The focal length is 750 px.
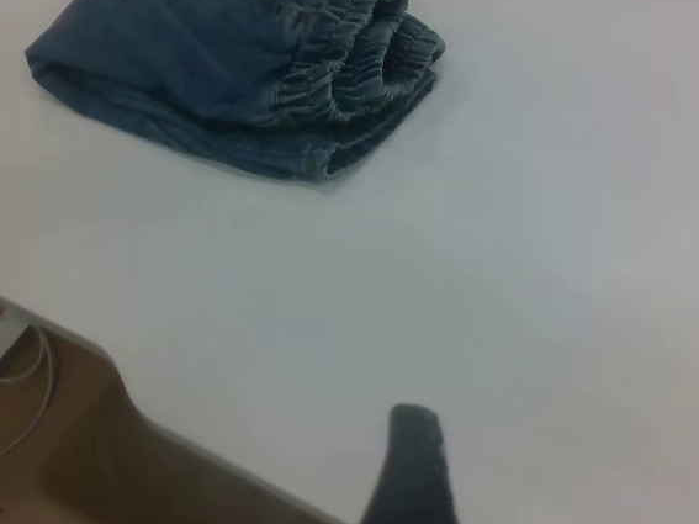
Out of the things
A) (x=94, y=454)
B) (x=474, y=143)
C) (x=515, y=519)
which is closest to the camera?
(x=515, y=519)

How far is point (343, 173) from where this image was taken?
0.506m

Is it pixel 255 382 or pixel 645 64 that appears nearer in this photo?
pixel 255 382

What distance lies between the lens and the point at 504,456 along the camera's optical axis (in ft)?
1.348

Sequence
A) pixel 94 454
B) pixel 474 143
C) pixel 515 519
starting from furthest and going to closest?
pixel 94 454 → pixel 474 143 → pixel 515 519

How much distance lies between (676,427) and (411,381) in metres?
0.145

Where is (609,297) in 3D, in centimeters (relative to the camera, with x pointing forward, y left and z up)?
(46.2, -15.7, -2.2)

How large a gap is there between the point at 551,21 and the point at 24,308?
17.13 inches

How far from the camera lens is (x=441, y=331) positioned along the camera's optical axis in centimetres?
44.8

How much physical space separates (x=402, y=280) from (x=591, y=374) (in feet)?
0.397

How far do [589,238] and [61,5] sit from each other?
444 mm

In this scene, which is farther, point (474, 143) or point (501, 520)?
point (474, 143)

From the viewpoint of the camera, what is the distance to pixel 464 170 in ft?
1.674

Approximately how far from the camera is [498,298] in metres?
0.460

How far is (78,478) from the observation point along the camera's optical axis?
50.59 inches

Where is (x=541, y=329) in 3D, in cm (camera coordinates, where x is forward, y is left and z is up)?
(44.9, -11.4, -4.0)

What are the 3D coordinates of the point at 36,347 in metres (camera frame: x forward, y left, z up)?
(1.411, 0.591, -0.161)

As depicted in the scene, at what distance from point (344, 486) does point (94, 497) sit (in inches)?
39.53

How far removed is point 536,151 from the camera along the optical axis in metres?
0.520

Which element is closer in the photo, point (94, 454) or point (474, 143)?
point (474, 143)

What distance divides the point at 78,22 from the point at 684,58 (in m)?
0.443

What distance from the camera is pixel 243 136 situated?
49.4 cm

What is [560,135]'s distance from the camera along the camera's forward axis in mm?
528
